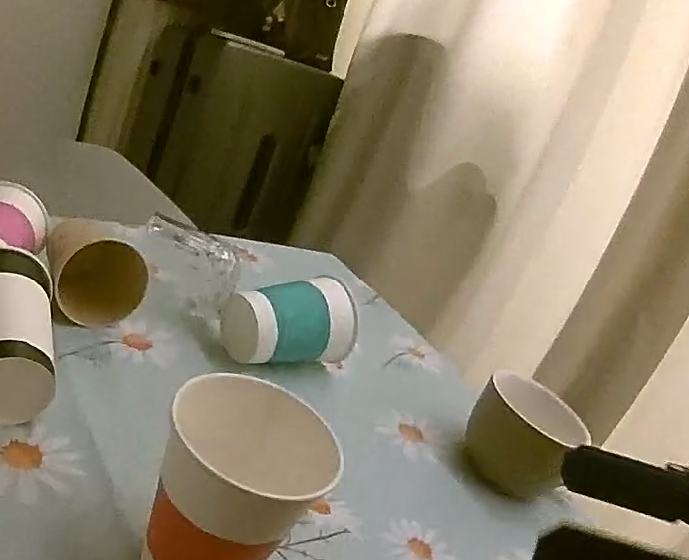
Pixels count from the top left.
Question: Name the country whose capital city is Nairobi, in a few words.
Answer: Kenya

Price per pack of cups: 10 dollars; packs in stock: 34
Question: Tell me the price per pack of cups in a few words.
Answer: 10 dollars

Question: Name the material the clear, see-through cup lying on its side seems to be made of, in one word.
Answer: Plastic

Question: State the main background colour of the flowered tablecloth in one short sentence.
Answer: The tablecloth is light blue.

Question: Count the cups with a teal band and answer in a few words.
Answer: Just one cup

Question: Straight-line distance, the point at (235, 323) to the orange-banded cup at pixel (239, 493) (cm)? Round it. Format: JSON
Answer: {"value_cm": 26}

